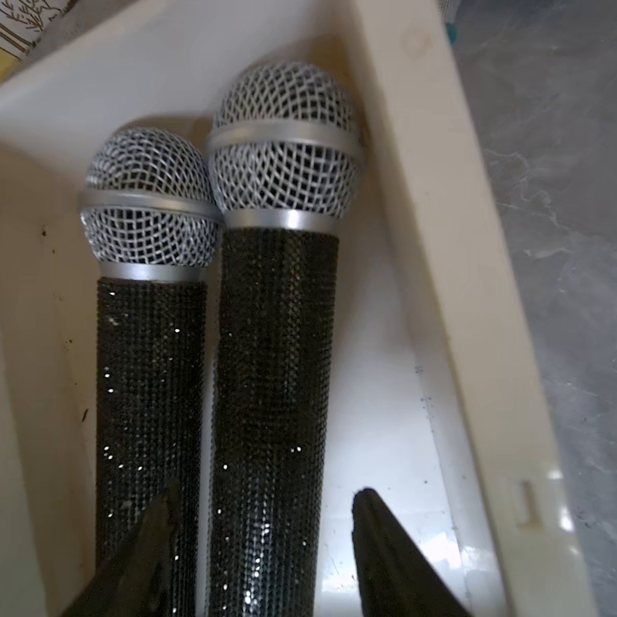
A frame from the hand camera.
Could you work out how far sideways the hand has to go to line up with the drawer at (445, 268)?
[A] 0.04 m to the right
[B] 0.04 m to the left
A
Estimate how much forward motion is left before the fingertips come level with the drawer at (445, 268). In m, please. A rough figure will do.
0.01 m.
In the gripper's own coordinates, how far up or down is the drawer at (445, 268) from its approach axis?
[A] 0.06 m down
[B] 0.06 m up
B
